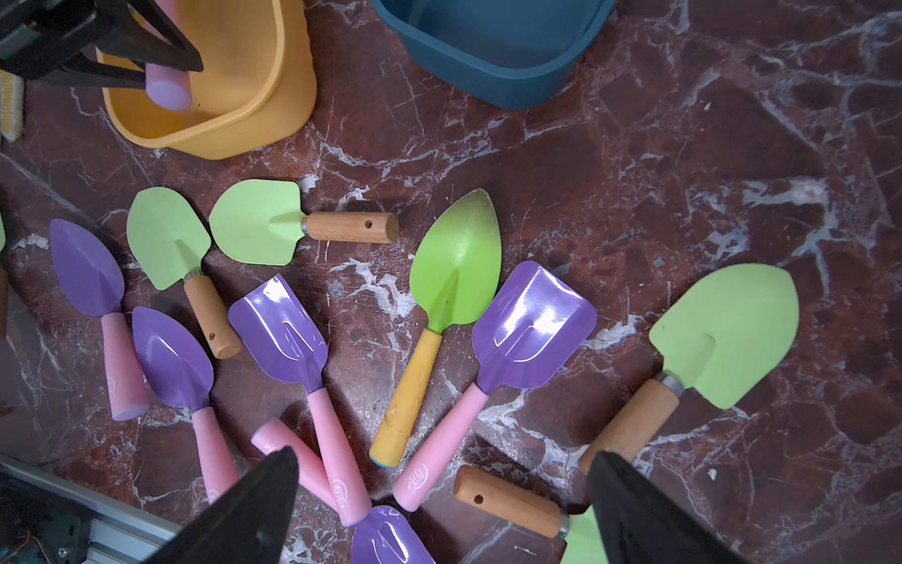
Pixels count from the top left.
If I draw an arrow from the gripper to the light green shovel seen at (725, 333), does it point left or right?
Right
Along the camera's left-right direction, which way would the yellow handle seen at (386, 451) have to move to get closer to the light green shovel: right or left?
Right
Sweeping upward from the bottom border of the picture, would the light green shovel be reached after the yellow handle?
Yes
